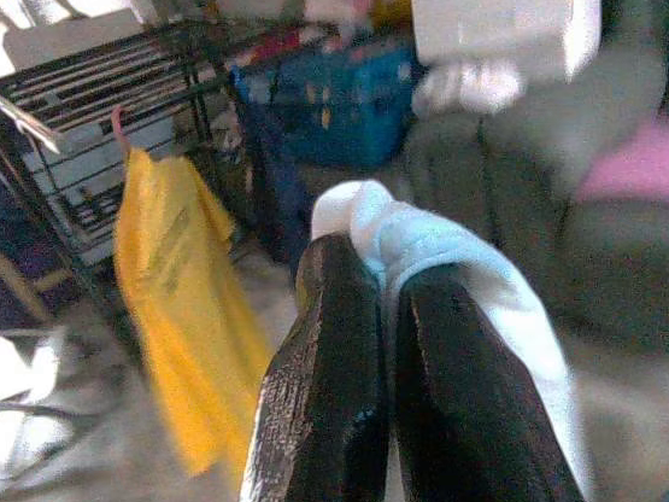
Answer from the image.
Work out whether pixel (418, 22) or pixel (192, 87) is the more distant one.
Pixel (418, 22) is farther.

Check which of pixel (528, 83) and pixel (175, 333) is farther from the camera.
Pixel (528, 83), by depth.

Depth of pixel (93, 140) from the viewer? (Unit: centimetres)
62.4 cm, roughly.

Has pixel (154, 326) got more than 50 cm of space between it and the camera?
Yes

Camera distance of pixel (464, 101)? (Unit: centimetres)
I'd say 103.8 cm.

Tell me how far it is between pixel (528, 83) and pixel (93, 140). (Unit: centimetres)
I'd say 91.1 cm.

